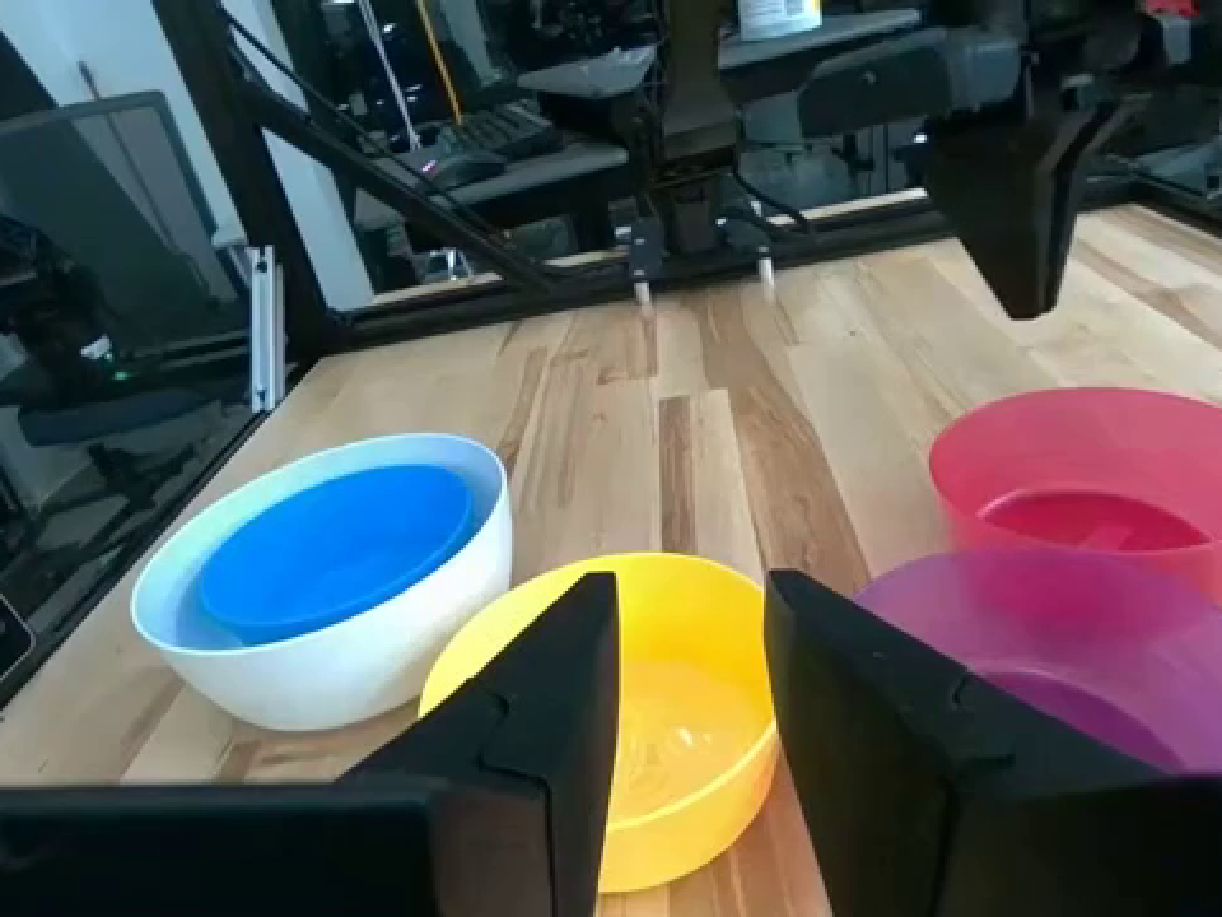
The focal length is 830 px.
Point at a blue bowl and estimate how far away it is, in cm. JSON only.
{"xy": [357, 536], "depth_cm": 41.0}
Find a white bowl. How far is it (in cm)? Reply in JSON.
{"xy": [322, 678], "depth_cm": 29.8}
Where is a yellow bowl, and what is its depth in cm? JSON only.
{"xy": [696, 750], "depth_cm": 27.5}
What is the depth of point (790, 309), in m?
0.63
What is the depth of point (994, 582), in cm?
27.2
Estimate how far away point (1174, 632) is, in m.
0.24
